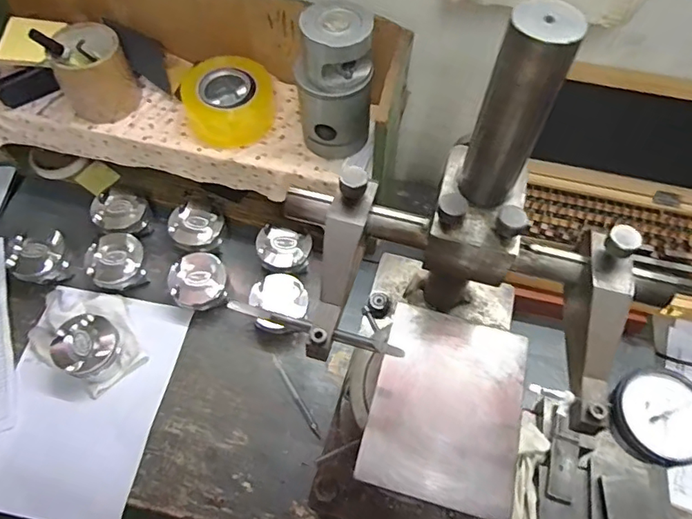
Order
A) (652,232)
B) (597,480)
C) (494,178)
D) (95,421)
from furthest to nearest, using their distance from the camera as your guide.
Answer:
(652,232) → (95,421) → (597,480) → (494,178)

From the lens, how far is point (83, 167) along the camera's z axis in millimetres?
821

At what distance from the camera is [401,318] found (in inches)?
15.39

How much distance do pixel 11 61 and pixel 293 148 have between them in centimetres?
39.7

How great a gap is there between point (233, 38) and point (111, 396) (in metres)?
0.516

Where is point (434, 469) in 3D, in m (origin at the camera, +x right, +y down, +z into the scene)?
(0.057, 0.137, 0.335)

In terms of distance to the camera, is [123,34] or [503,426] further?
[123,34]

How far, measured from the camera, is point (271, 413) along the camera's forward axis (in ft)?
2.210

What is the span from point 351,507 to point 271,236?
16.67 inches

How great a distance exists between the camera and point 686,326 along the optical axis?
79.5 cm

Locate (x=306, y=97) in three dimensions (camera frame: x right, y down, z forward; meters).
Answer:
(-0.048, -0.199, 0.631)

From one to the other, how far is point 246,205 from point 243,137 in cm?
16.8

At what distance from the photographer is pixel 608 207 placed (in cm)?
75.0

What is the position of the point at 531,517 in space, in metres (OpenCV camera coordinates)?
(0.202, 0.280, 0.559)

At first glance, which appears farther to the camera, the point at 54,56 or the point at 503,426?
the point at 54,56

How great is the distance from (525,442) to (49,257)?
0.665 meters

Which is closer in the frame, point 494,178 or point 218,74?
point 494,178

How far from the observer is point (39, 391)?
2.207ft

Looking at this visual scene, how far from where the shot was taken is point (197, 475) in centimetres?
63.2

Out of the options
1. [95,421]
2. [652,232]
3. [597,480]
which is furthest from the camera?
[652,232]

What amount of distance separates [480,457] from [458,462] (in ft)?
0.050

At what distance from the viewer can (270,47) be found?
2.333 feet

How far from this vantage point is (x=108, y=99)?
0.677 m
